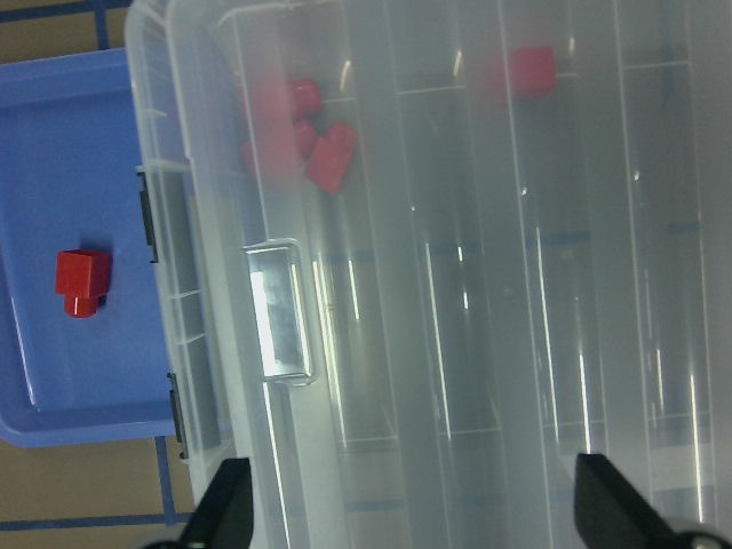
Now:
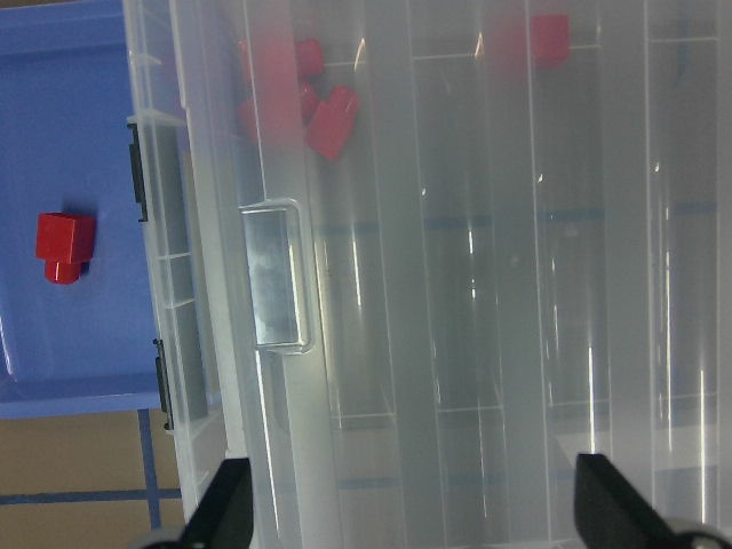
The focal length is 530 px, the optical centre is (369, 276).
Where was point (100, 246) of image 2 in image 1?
[115, 280]
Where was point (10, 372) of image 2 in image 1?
[33, 402]
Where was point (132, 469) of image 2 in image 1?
[150, 493]
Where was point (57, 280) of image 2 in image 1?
[76, 314]
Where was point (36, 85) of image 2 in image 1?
[52, 131]
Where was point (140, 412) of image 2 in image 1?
[157, 439]
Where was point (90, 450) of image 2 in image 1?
[110, 475]
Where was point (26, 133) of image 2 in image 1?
[44, 176]
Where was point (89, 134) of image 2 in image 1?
[103, 175]
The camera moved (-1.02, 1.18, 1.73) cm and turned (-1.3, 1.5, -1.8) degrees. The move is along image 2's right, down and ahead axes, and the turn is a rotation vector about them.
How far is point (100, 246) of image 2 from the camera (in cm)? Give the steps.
Match in image 1: (115, 280)
Lens distortion: small
Without the rotation = (115, 280) rotated by (1.3, -1.5, 1.8) degrees = (98, 260)
Shift in y = 260 − 246 = 14 px
Pixels from centre = 260 − 276 = -16 px
Depth = (focal length × move down − pixels from centre × move ahead) / shift = (530 × 1.18 − (-16) × 1.73) / 14 = (625.4 − (-27.68)) / 14 = 653.08 / 14 = 46.6 cm
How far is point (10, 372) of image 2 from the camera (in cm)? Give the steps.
Match in image 1: (33, 402)
Lens distortion: small
Without the rotation = (33, 402) rotated by (1.3, -1.5, 1.8) degrees = (11, 380)
Shift in y = 380 − 372 = 8 px, too small to triangulate
Depth ≈ 47.5 cm
